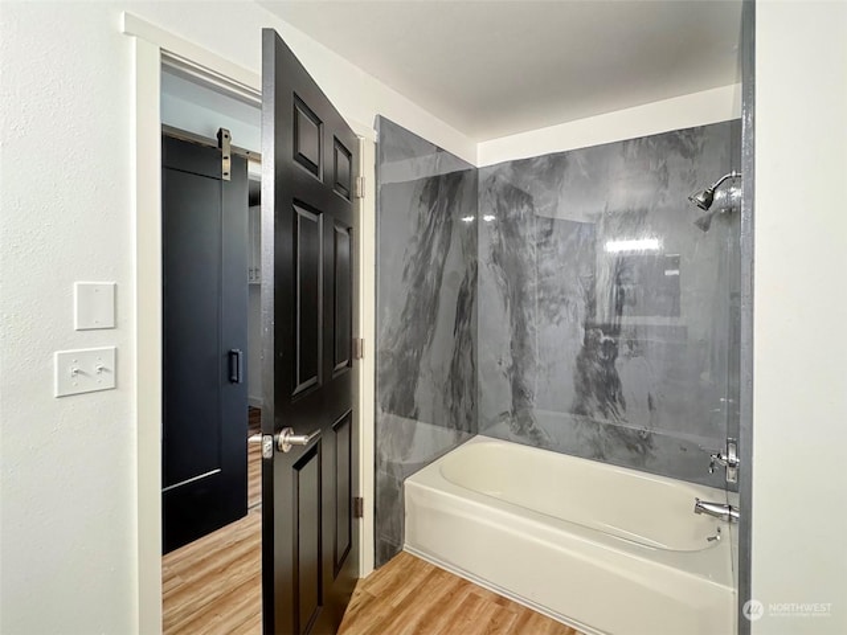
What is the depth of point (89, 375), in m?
1.136
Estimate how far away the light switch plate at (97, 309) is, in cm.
114.7
